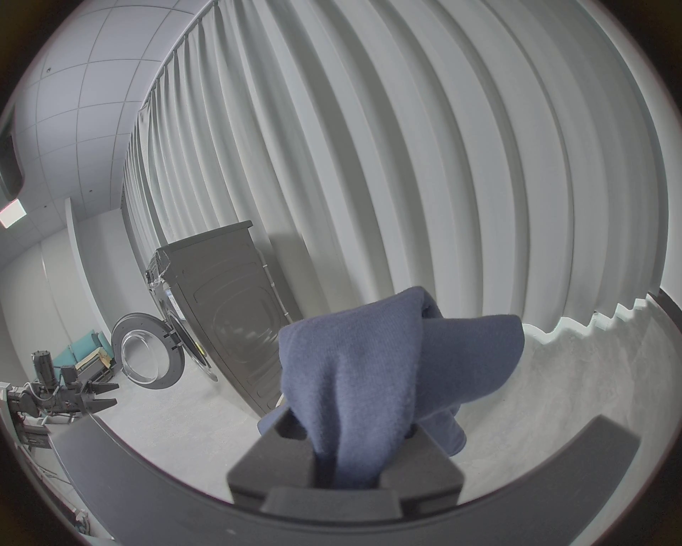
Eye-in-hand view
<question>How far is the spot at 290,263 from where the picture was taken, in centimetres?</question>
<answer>roughly 94.9 cm</answer>
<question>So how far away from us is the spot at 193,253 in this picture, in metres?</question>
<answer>roughly 0.512 m</answer>
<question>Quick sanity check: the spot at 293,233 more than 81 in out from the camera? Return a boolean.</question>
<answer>false</answer>
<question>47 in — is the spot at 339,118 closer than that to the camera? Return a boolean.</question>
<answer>true</answer>
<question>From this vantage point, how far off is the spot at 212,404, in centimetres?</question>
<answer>roughly 81.7 cm</answer>
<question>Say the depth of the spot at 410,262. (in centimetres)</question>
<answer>roughly 67.2 cm</answer>
